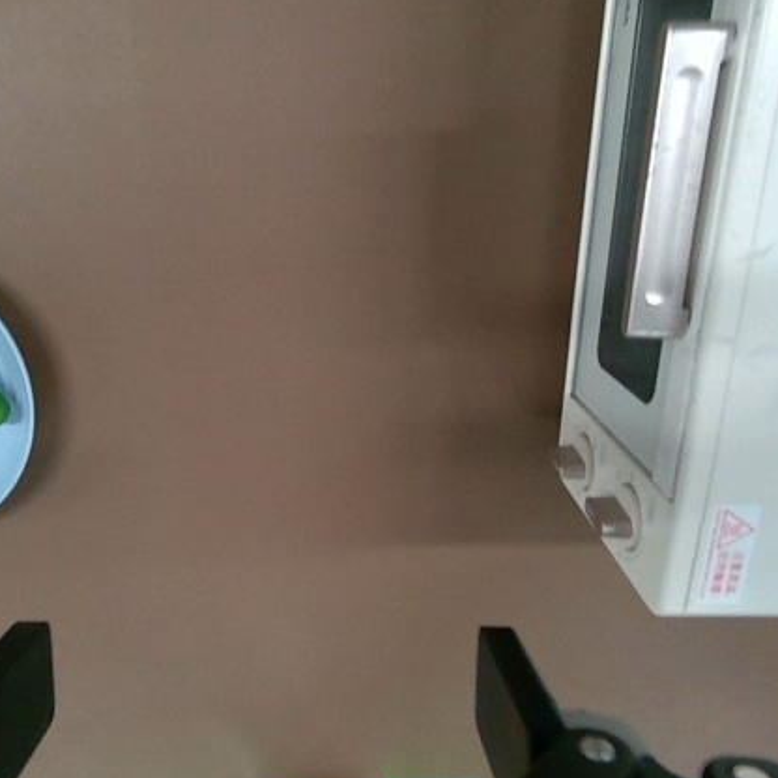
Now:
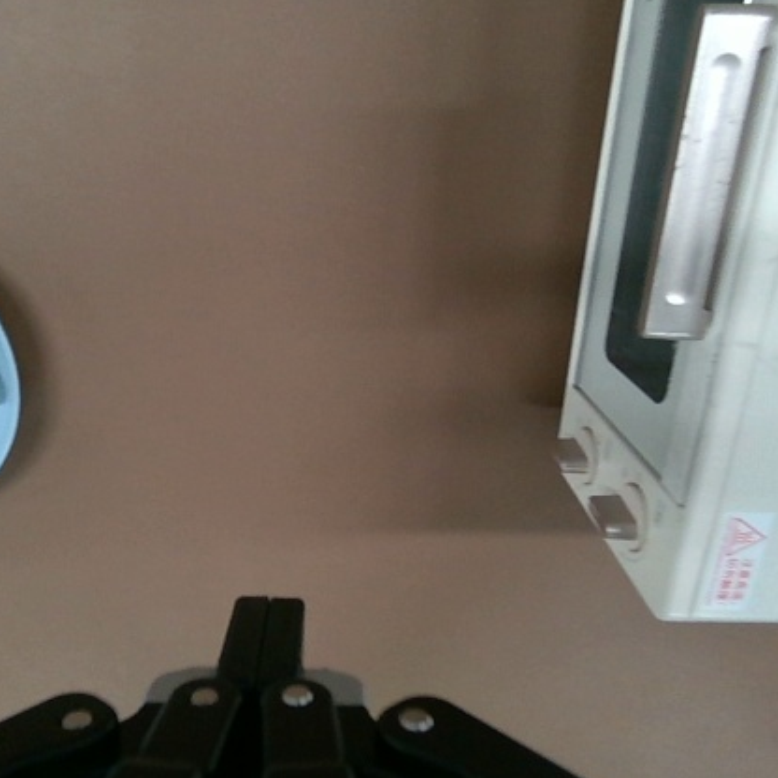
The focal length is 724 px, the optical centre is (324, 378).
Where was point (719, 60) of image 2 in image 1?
[682, 73]
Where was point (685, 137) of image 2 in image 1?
[655, 145]
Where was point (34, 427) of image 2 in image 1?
[48, 445]
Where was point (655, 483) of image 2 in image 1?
[647, 481]
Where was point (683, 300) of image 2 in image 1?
[662, 299]
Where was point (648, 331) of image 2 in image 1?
[631, 331]
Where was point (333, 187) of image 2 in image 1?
[332, 209]
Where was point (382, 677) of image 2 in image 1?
[393, 691]
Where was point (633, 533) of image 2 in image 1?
[628, 532]
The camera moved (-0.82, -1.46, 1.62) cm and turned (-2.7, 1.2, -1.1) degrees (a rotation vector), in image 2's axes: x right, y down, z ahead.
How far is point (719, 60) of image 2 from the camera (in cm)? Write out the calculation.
In image 1: (682, 73)
Lens distortion: small
Corrected for the turn = (682, 73) rotated by (2.7, -1.2, 1.1) degrees = (677, 42)
Disparity in x = 677 - 719 = -42 px
Pixels from centre = 677 - 324 = 353 px
Depth = (focal length * move right - pixels from centre * move ahead) / disparity = (724 * (-0.82) - 353 * 1.62) / (-42) = (-593.68 - 571.86) / (-42) = -1165.54 / (-42) = 27.8 cm
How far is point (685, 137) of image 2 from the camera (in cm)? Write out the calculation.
In image 1: (655, 145)
Lens distortion: small
Corrected for the turn = (655, 145) rotated by (2.7, -1.2, 1.1) degrees = (647, 115)
Disparity in x = 647 - 685 = -38 px
Pixels from centre = 647 - 324 = 323 px
Depth = (focal length * move right - pixels from centre * move ahead) / disparity = (724 * (-0.82) - 323 * 1.62) / (-38) = (-593.68 - 523.26) / (-38) = -1116.94 / (-38) = 29.4 cm
